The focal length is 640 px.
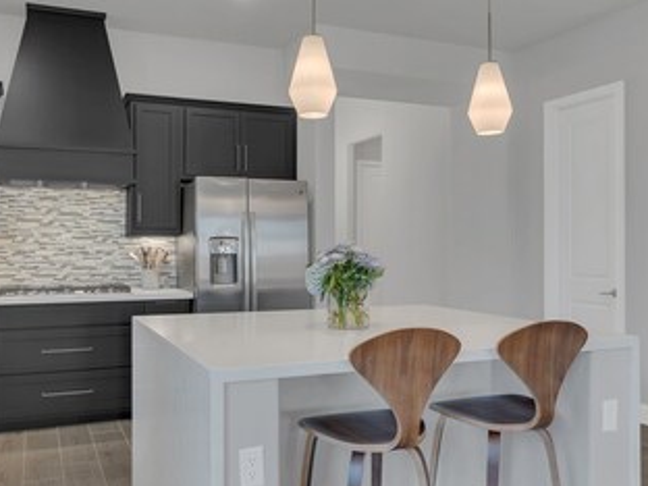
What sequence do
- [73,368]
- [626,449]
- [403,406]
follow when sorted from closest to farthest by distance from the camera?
[403,406]
[626,449]
[73,368]

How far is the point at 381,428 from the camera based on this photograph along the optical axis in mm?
2117

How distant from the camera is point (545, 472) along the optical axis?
2.67m

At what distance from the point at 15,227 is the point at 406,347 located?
3698 mm

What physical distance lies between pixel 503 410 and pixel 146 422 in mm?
1422

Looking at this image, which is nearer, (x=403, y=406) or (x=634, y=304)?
(x=403, y=406)

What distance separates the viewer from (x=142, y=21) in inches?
185

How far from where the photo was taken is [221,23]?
4798mm

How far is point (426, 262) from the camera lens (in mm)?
7070

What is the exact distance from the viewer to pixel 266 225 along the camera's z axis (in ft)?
15.7

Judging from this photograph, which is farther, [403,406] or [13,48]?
[13,48]

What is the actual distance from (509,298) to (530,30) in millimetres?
2162

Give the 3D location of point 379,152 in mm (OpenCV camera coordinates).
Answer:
(632, -1084, 7778)

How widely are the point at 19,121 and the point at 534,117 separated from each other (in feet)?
13.1

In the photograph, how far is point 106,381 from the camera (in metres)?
4.34

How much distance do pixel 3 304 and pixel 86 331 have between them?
0.56m

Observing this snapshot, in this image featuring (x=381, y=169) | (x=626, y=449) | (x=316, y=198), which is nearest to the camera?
(x=626, y=449)

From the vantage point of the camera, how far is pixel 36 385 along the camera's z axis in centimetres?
415

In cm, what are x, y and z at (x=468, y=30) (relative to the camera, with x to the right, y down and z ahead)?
(109, -164, 506)

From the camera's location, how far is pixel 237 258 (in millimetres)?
4690

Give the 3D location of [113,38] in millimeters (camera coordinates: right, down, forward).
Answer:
(-1652, -1593, 4879)

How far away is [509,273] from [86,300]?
344 centimetres
